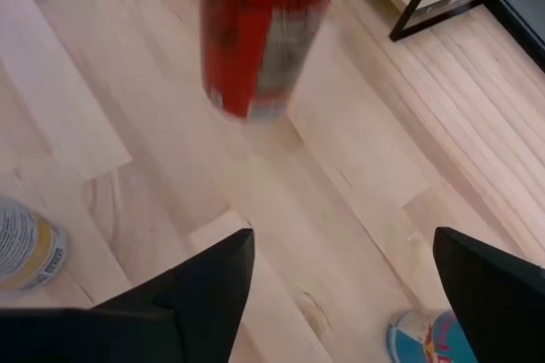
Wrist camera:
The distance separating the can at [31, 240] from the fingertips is 192 millimeters.
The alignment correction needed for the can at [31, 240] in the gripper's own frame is 175 millimeters to the left and 41 millimeters down.
